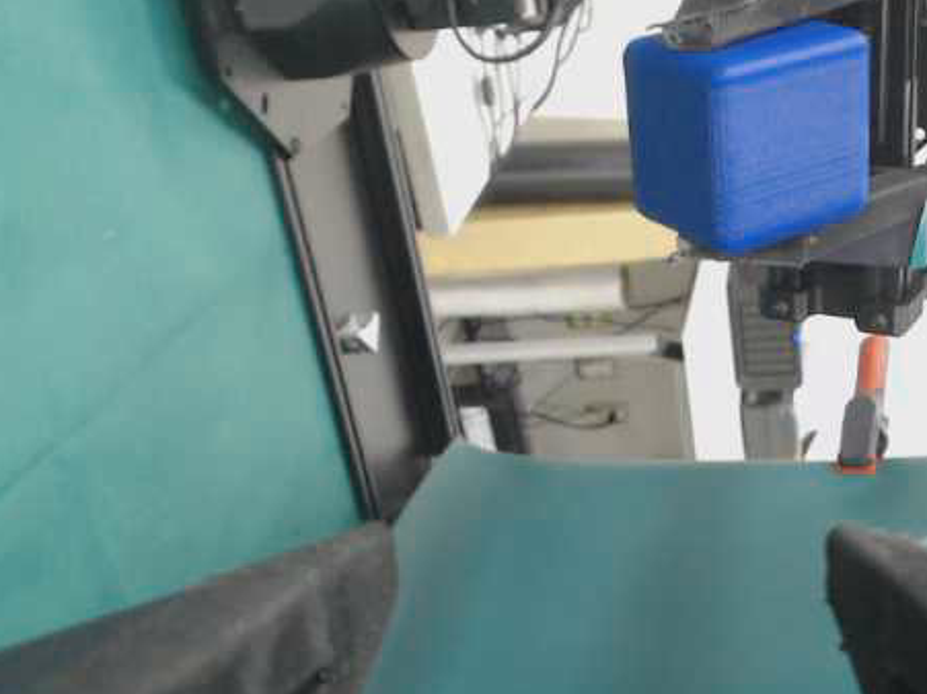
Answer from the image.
The z-distance from the camera to the block is 267 mm.
The block has a width of 51 mm.
